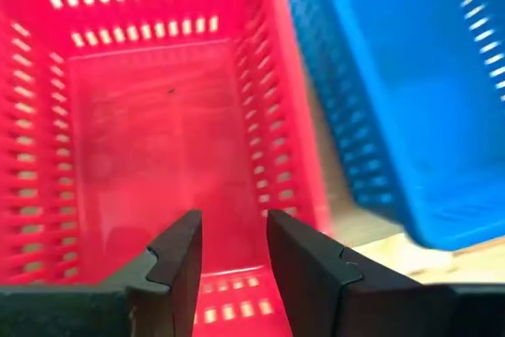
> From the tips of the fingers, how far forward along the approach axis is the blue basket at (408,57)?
3.3 in
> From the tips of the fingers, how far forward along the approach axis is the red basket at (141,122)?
2.6 in
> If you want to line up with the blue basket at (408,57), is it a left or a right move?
Right
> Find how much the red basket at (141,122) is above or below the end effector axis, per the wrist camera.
1.0 in up
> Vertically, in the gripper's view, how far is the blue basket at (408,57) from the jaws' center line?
2.3 in up
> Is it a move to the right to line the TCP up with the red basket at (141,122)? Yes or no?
No
